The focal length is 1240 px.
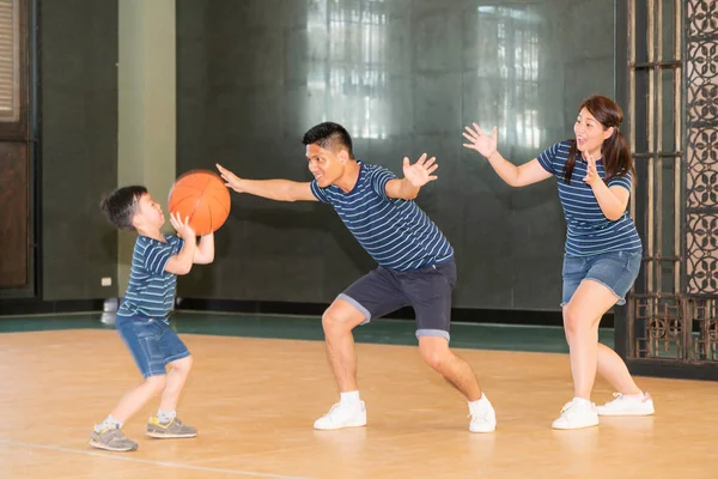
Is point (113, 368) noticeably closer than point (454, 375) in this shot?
No

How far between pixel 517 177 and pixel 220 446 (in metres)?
2.06

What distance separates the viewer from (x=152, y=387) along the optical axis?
18.0 feet

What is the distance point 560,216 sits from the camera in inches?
521

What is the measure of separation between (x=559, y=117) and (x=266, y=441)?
8308 millimetres

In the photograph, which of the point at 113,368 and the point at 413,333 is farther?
the point at 413,333

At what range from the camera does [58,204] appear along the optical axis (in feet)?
51.1

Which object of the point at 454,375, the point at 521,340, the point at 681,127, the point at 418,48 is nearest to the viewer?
the point at 454,375

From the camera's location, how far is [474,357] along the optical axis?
9758mm

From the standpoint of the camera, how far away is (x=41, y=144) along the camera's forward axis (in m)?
15.4

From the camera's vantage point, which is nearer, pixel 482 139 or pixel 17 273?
pixel 482 139

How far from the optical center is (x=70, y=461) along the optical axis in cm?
514

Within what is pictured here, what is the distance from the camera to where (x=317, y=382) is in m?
8.08

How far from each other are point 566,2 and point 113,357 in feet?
21.1

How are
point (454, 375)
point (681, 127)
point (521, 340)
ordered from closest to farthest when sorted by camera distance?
point (454, 375)
point (681, 127)
point (521, 340)

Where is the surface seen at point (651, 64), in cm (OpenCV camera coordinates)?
(200, -120, 847)

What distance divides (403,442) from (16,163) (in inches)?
419

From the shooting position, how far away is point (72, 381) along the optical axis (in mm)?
8109

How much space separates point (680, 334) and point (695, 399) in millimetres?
1179

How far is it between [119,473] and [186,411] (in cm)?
183

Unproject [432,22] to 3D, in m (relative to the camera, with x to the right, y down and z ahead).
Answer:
(0.84, -2.48, 14.15)

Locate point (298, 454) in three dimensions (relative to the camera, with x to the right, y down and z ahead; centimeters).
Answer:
(-26, 91, 526)

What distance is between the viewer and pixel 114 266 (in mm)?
16250
